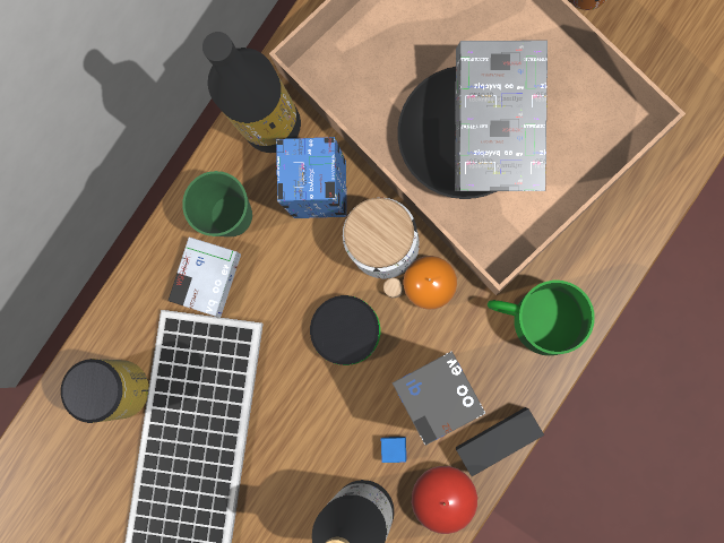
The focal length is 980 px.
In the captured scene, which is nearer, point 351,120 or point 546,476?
point 351,120

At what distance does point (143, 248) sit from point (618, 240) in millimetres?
599

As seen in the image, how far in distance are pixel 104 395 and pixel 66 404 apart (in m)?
0.05

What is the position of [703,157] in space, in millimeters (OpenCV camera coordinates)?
(421, -140, 1209)

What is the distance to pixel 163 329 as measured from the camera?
1230mm

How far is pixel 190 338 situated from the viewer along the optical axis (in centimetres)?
122.4

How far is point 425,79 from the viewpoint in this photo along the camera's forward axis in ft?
3.96

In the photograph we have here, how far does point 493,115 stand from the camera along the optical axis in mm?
1115

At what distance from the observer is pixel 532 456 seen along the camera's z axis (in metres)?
2.00

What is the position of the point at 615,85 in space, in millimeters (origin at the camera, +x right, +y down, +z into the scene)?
(318, -233, 1224)

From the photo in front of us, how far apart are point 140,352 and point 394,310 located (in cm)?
32.7

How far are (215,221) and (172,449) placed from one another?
11.46 inches

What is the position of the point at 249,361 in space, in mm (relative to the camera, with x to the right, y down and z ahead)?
(-140, 112, 1217)

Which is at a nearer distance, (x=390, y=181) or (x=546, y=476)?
(x=390, y=181)

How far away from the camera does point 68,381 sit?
113.6cm

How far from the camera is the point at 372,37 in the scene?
1258 millimetres

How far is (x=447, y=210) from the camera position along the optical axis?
1.23 m

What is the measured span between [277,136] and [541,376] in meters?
0.43

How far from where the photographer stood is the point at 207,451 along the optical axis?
1.21m

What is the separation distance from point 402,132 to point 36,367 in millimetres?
1234

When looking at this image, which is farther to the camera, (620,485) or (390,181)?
(620,485)
